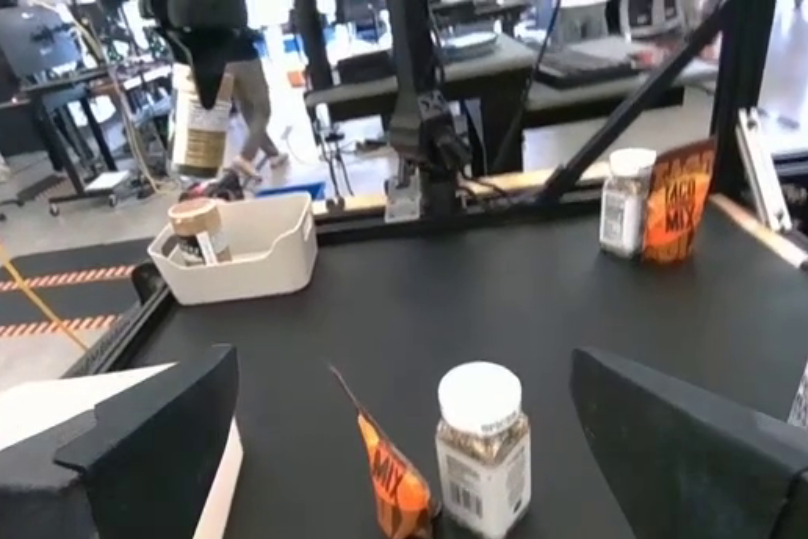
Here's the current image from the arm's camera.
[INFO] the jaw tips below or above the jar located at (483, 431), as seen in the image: above
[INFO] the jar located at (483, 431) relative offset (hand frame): 5.4 cm to the right; 10.6 cm down; 12.6 cm forward
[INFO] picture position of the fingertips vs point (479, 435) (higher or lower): higher
